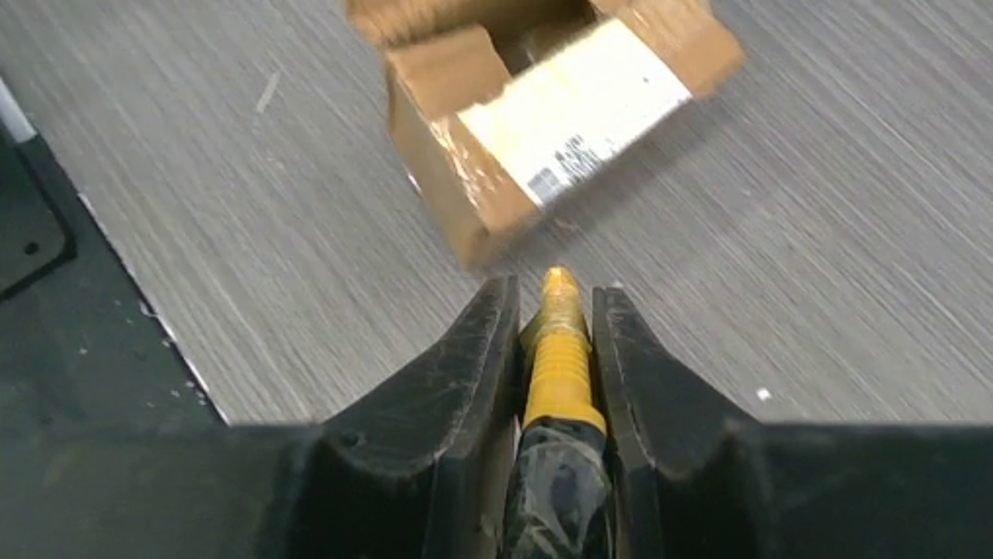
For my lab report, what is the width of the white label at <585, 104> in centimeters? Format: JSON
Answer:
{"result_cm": 4.2}
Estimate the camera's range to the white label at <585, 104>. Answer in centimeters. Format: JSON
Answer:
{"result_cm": 27.1}
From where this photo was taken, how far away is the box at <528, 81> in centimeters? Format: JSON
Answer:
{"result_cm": 26.6}
